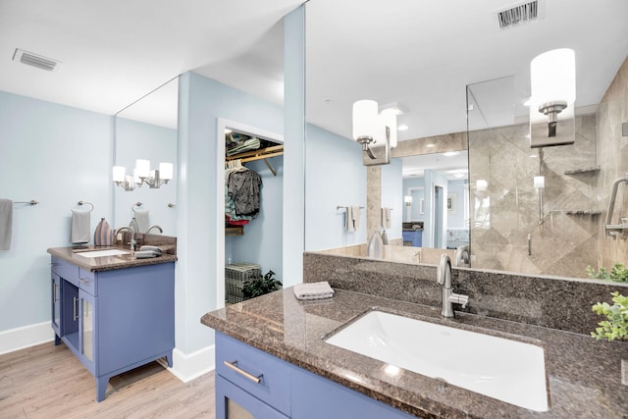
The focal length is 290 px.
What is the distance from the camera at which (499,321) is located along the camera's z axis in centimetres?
94

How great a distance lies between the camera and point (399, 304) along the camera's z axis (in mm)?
1115

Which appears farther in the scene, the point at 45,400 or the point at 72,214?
the point at 72,214

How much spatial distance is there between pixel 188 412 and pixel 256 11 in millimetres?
2411

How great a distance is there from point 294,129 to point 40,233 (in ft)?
9.53

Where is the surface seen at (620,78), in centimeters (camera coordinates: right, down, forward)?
(83, -35, 79)

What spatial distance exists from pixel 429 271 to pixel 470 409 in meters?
0.62

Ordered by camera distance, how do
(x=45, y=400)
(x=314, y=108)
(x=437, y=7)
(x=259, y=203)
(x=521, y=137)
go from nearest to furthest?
1. (x=521, y=137)
2. (x=437, y=7)
3. (x=314, y=108)
4. (x=45, y=400)
5. (x=259, y=203)

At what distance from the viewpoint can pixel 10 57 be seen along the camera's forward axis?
81.2 inches

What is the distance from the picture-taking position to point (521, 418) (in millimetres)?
495

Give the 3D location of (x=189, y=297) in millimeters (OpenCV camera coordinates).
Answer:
(-972, 692, 2291)

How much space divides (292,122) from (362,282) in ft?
2.98

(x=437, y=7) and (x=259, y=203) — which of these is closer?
(x=437, y=7)

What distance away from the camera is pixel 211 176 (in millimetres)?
2443

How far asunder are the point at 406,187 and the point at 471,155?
0.92 feet

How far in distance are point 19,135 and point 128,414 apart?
2.65 m

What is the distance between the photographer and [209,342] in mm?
2430

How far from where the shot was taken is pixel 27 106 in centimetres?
273

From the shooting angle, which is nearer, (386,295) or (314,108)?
(386,295)

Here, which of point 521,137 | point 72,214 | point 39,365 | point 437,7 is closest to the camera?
point 521,137

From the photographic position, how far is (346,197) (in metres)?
1.44

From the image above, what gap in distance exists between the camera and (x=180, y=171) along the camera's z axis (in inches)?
93.0

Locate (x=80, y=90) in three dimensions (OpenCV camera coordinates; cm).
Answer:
(-207, -106, 260)
